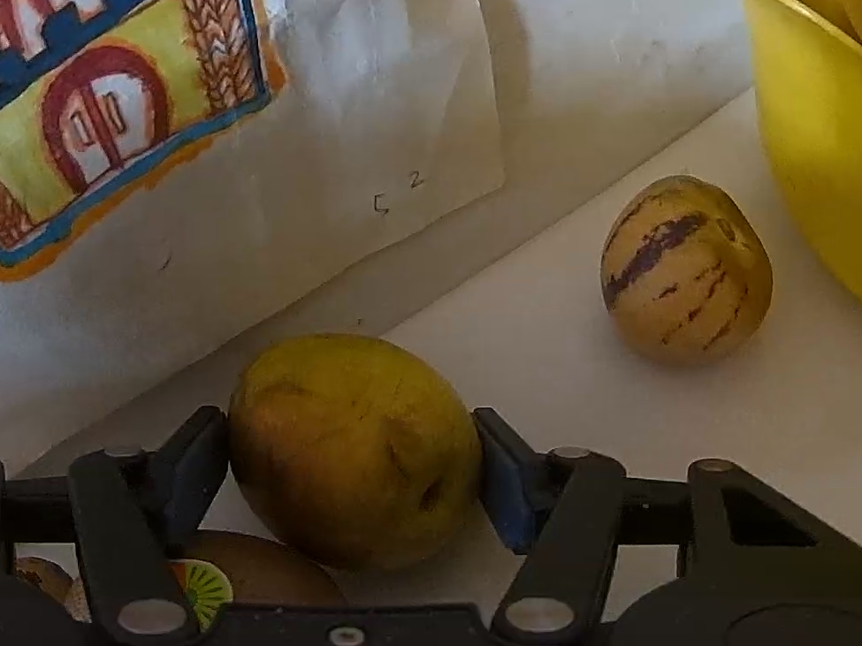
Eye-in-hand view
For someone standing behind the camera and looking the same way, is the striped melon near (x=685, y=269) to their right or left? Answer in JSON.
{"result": "right"}
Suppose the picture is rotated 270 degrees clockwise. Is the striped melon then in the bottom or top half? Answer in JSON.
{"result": "top"}
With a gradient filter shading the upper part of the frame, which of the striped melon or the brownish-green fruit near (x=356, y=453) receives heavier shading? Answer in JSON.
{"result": "the striped melon"}
